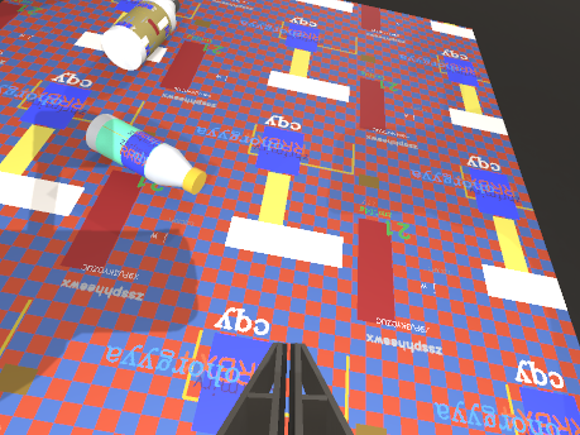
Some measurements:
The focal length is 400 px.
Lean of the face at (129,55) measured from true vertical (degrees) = 0
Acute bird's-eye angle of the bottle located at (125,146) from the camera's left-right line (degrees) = 27
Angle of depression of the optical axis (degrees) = 53
